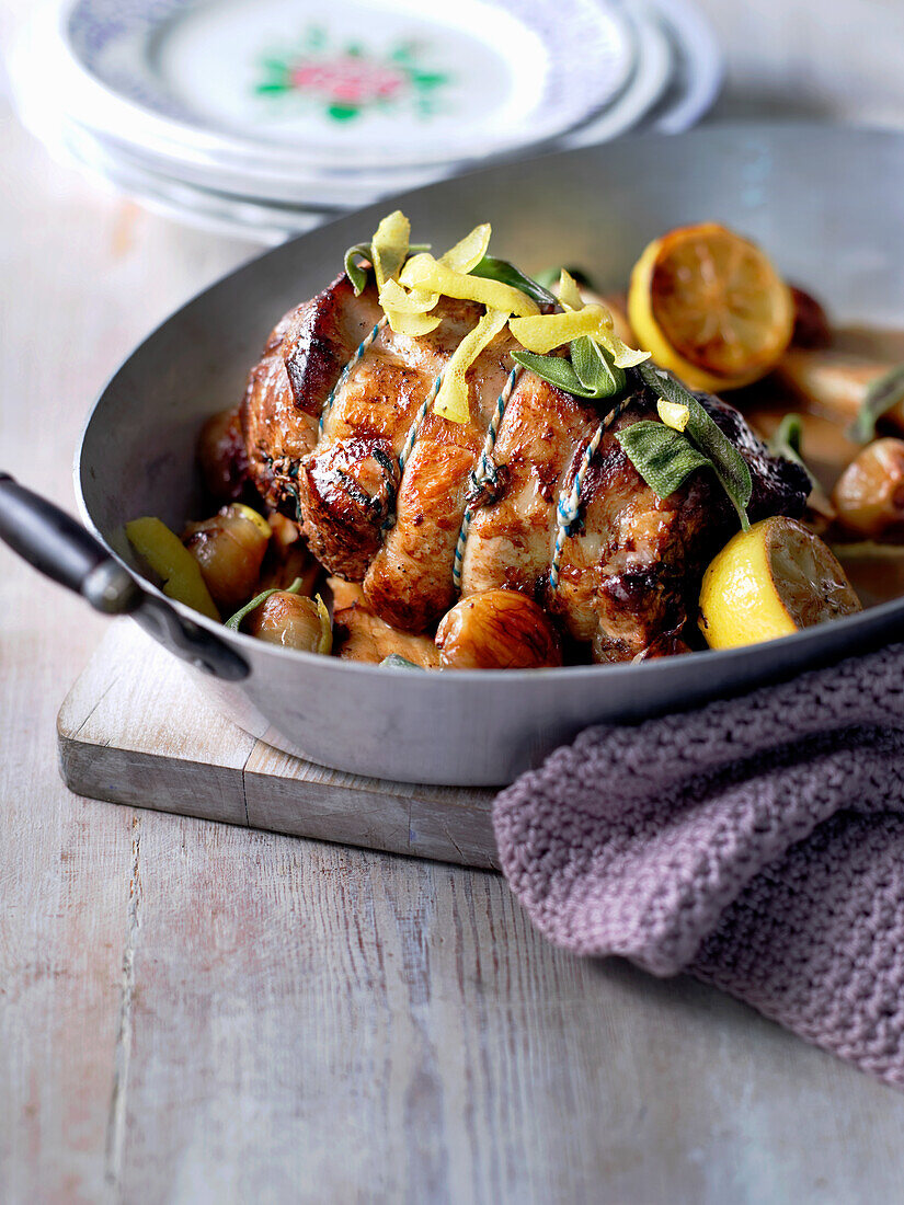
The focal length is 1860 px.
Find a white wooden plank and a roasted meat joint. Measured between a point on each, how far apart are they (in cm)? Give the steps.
White wooden plank: pixel (239, 772), depth ≈ 55.7 cm
Roasted meat joint: pixel (485, 471), depth ≈ 54.3 cm
Offset across the image ≈ 11.6 cm
Depth offset = 55.7 - 54.3 = 1.4 cm
Distance = sqrt(offset across the image^2 + depth offset^2) = sqrt(11.6^2 + 1.4^2) = 11.7 cm
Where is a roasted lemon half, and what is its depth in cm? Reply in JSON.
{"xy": [710, 308], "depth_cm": 71.7}
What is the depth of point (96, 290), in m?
0.844
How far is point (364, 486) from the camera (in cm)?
55.9
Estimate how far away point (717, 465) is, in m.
0.549
